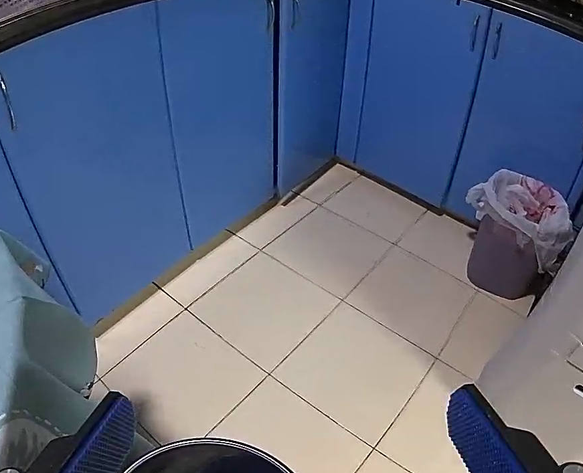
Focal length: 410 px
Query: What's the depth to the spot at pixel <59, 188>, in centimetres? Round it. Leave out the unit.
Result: 73
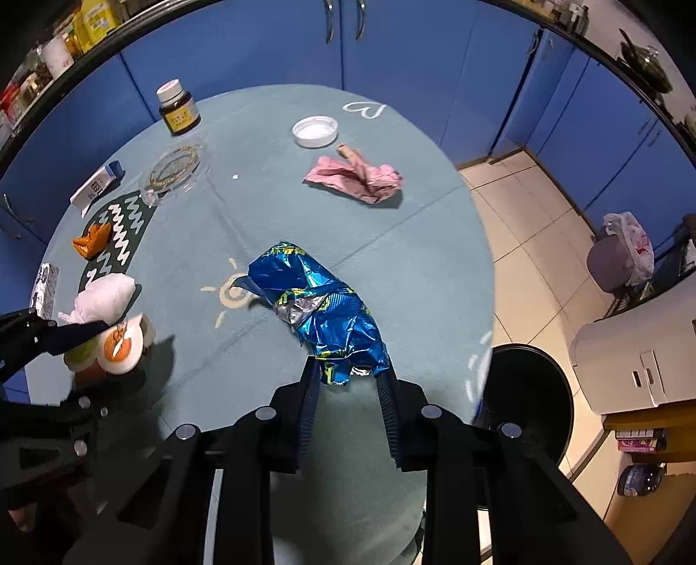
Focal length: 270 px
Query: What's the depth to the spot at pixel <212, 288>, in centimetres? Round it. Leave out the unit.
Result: 16
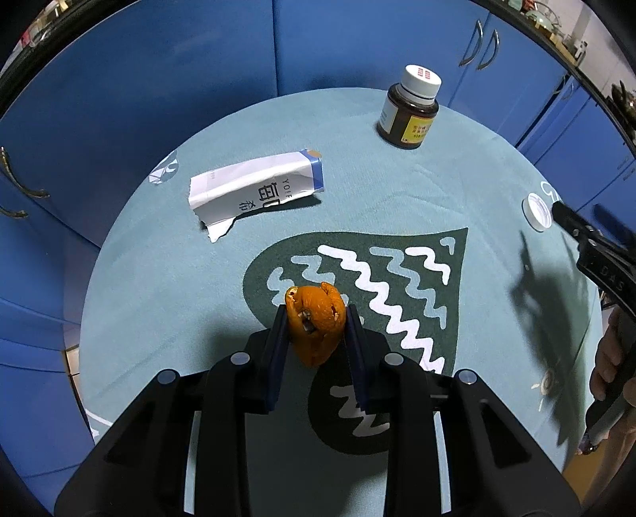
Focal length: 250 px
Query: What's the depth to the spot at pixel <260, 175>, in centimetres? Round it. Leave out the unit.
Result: 13
